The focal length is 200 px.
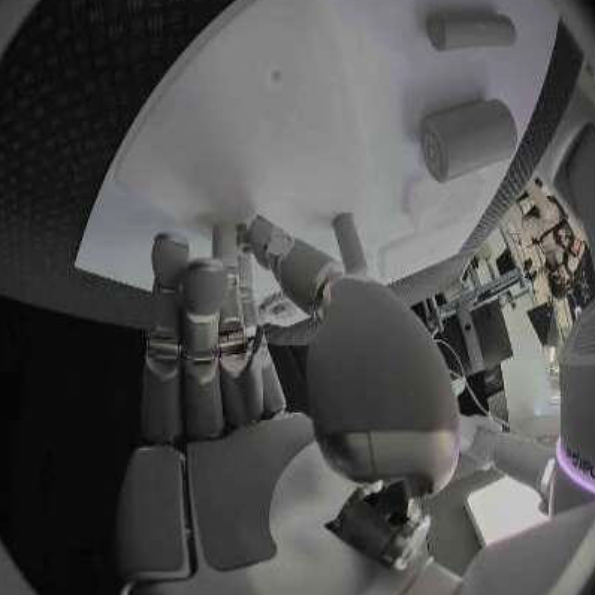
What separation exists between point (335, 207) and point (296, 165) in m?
0.050

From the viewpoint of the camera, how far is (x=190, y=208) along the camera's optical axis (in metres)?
0.104

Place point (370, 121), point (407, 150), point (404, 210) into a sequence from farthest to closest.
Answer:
point (404, 210), point (407, 150), point (370, 121)

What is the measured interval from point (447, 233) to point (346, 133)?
22.8 cm

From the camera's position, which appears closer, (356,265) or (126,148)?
(126,148)

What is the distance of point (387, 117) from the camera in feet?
0.303

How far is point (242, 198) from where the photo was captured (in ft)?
0.374

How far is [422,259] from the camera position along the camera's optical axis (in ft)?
0.993

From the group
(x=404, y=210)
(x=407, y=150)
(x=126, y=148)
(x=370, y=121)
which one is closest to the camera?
(x=126, y=148)

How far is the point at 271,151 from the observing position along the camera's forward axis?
0.092m

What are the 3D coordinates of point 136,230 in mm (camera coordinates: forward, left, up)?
(114, 116, 39)

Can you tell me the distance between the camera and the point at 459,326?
41.79 inches

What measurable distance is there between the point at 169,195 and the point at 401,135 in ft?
0.468

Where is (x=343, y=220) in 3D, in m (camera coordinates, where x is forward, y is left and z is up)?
(0.140, -0.033, 0.045)

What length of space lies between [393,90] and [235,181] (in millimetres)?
97

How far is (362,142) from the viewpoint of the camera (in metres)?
0.102

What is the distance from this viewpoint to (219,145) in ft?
0.261

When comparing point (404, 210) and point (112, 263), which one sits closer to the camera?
point (112, 263)

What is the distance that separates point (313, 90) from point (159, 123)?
2.64 inches

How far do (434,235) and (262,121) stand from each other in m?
0.244

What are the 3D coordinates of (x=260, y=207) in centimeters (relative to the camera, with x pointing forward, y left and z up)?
(12.4, 2.4, 4.7)

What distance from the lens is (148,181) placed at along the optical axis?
3.08 inches

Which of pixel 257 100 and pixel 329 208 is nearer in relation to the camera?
pixel 257 100
